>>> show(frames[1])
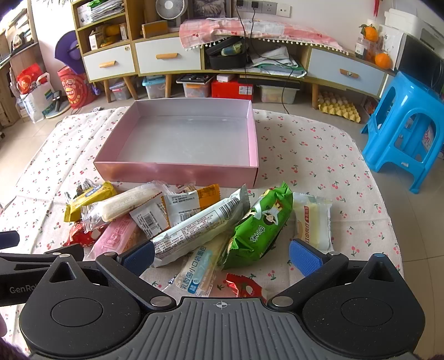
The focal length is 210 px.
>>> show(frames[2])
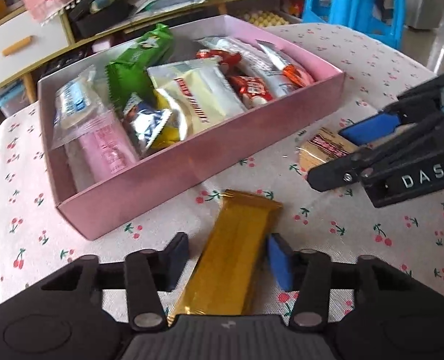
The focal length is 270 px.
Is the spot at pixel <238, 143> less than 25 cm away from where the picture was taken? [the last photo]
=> Yes
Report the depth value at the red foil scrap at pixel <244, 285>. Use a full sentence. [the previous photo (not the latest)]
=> The z-distance from the camera to the red foil scrap at pixel <244, 285> is 19.5 cm.
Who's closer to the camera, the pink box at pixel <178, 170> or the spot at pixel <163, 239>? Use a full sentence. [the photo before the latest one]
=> Of the spot at pixel <163, 239> and the pink box at pixel <178, 170>, the one nearer the lens is the spot at pixel <163, 239>.
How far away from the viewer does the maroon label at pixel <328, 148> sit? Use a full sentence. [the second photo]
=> The estimated depth of the maroon label at pixel <328, 148> from the camera is 18.6 cm.
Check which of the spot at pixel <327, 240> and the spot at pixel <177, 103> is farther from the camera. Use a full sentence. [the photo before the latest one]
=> Between the spot at pixel <177, 103> and the spot at pixel <327, 240>, the one that lies farther from the camera is the spot at pixel <177, 103>.
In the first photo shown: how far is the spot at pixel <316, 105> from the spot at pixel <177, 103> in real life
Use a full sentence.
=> The real-world distance between the spot at pixel <177, 103> and the spot at pixel <316, 105> is approximately 97.1 cm.
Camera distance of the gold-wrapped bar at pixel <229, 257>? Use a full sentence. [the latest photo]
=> From where the picture was taken, the gold-wrapped bar at pixel <229, 257> is about 14.0 cm away.
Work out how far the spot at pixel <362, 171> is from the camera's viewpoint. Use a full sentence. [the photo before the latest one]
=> The spot at pixel <362, 171> has a depth from the camera of 32.8 cm.
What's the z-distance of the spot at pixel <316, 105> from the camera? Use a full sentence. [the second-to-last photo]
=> The spot at pixel <316, 105> is at a depth of 105.2 cm.
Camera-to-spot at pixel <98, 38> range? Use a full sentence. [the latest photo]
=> The depth of the spot at pixel <98, 38> is 82.2 cm.
